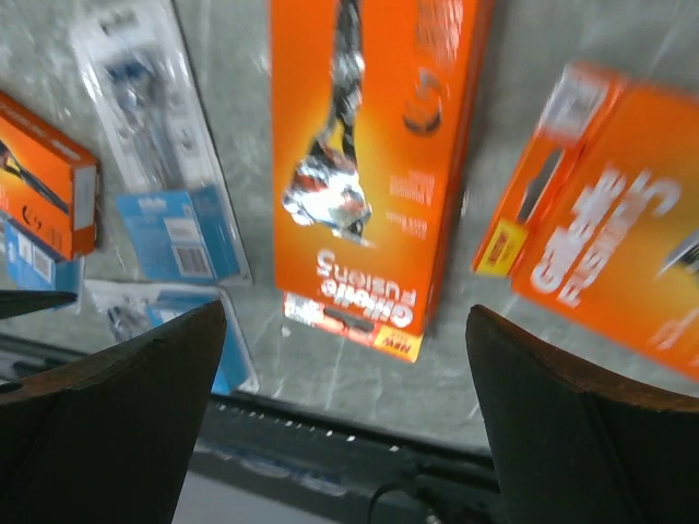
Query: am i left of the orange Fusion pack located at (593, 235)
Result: yes
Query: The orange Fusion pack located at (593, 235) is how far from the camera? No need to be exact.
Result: 18 cm, roughly.
